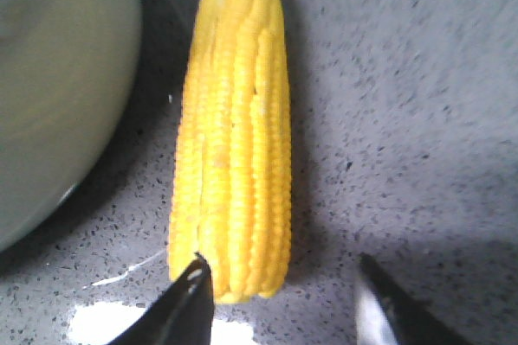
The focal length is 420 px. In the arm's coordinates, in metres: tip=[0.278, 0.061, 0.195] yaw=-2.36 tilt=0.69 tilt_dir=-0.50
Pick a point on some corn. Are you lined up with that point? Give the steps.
Corn: at (229, 217)
Spot straight below the gripper: (322, 291)
Offset right in the image: about -0.028 m
Offset up in the image: about 0.027 m
Image right, in the arm's axes = (cos(yaw), sin(yaw)) = (cos(-2.36), sin(-2.36)) = (-0.710, -0.704)
Image up, in the arm's axes = (-sin(yaw), cos(yaw)) = (0.704, -0.710)
Move = offset right * image right + offset up * image up = -0.028 * (-0.710, -0.704) + 0.027 * (0.704, -0.710) = (0.039, 0.001) m
Target = tip + move = (0.278, 0.061) + (0.039, 0.001) = (0.317, 0.062) m
Distance to move = sqrt(0.039^2 + 0.001^2) = 0.039 m
Lined up (within 0.02 m)? 0.039 >= 0.02, so no
